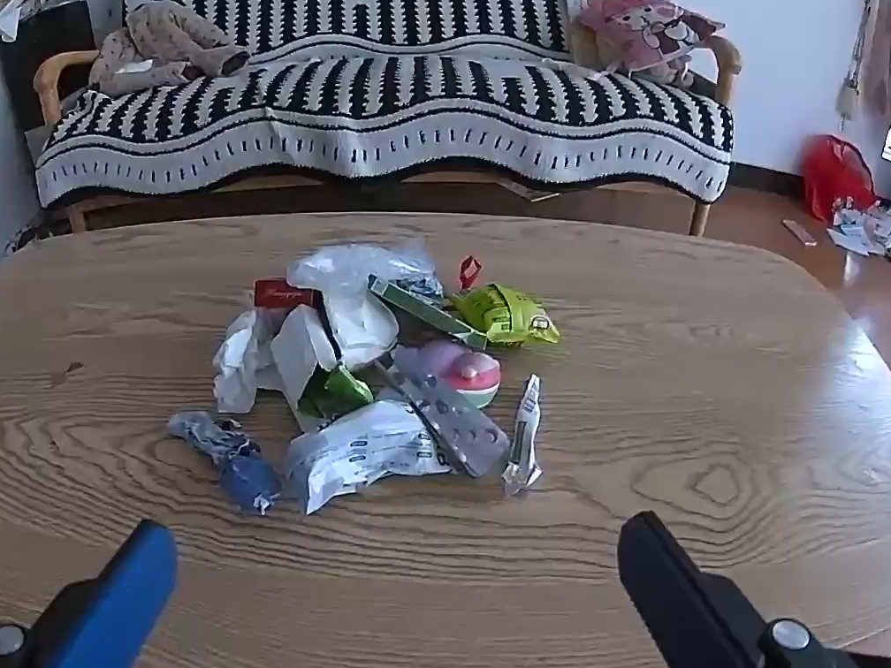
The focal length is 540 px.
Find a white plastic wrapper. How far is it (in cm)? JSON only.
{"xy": [383, 438], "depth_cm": 34.8}
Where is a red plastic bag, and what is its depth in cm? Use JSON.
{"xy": [834, 168], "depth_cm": 156.5}
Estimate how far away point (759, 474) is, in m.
0.360
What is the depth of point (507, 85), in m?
1.018
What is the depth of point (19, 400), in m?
0.436
